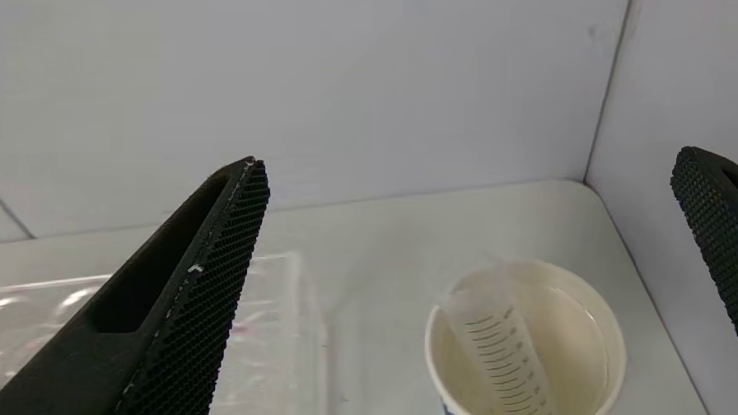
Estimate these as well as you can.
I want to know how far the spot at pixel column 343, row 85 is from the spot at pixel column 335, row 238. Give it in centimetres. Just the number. 10.7
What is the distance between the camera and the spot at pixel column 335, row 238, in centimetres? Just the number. 37.1
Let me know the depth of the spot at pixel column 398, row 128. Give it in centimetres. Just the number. 34.4
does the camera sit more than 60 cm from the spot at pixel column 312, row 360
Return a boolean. false
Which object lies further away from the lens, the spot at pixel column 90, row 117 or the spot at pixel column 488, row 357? spot at pixel column 90, row 117
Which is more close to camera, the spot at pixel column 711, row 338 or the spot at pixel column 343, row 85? spot at pixel column 711, row 338
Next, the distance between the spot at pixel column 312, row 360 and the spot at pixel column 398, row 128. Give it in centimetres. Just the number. 15.0
